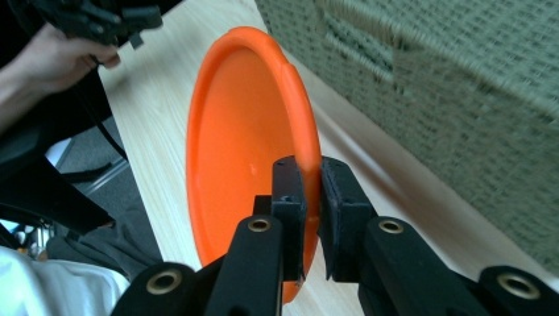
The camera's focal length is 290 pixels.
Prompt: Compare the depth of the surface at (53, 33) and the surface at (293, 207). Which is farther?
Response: It would be the surface at (53, 33).

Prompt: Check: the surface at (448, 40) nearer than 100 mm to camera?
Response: nope

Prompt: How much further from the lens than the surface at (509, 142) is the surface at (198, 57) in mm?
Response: Depth difference is 285 mm.

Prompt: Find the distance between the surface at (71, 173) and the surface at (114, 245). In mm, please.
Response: Looks like 1303 mm.

